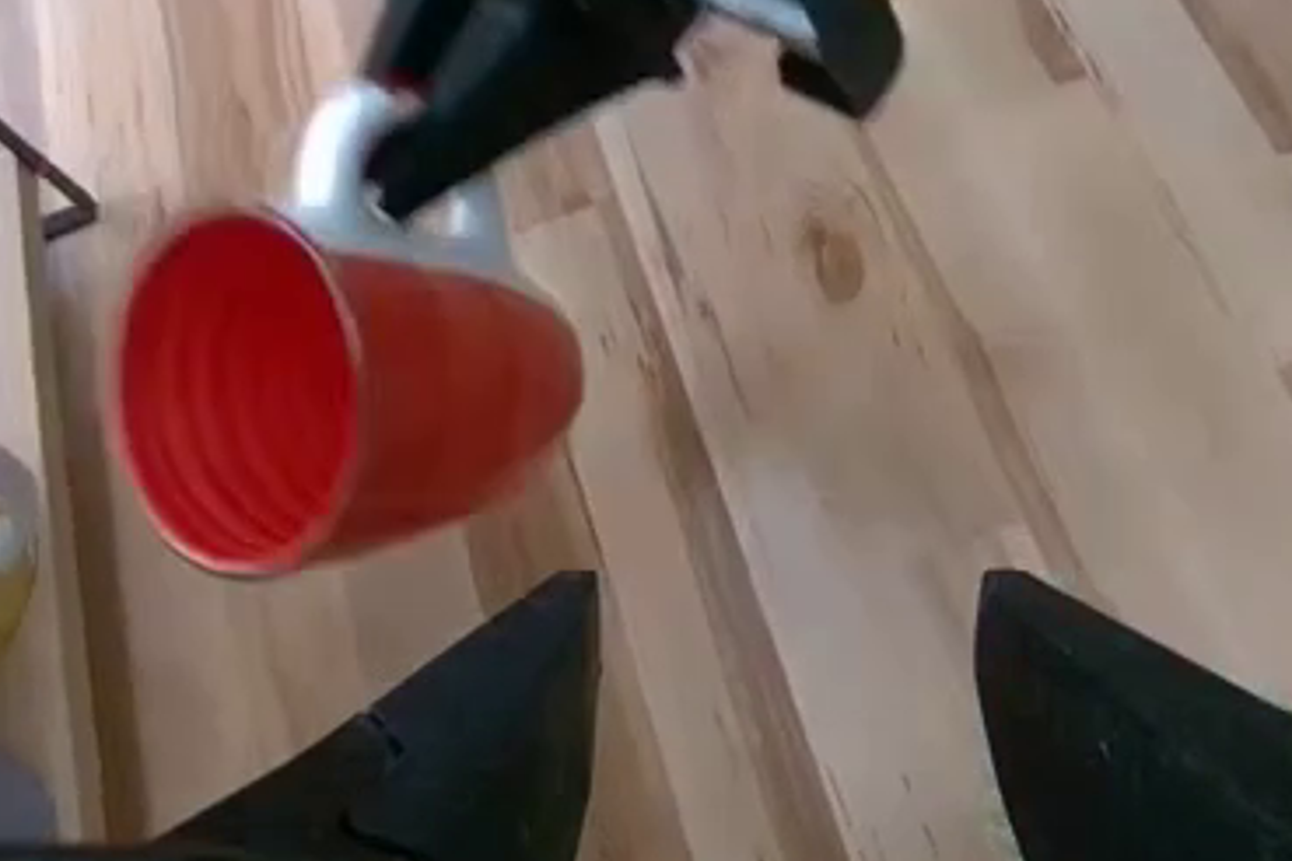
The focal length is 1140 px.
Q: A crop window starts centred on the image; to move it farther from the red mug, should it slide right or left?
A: Right
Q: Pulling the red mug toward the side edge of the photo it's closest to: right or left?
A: Left
